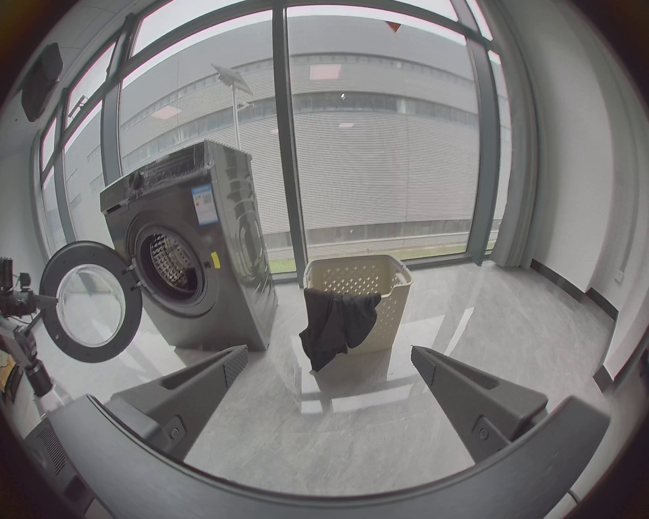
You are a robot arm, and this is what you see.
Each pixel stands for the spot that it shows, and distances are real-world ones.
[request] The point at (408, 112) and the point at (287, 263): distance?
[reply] That's roughly 131.0 centimeters.
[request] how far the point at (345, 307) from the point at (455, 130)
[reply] Estimated: 140.4 centimeters.
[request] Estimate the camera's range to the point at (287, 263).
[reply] I'd say 124.1 centimeters.
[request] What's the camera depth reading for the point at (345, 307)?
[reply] Estimated at 53.0 centimeters.
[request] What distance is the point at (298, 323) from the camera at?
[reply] I'd estimate 89.3 centimeters.
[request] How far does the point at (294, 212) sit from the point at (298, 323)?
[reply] My estimate is 61.0 centimeters.
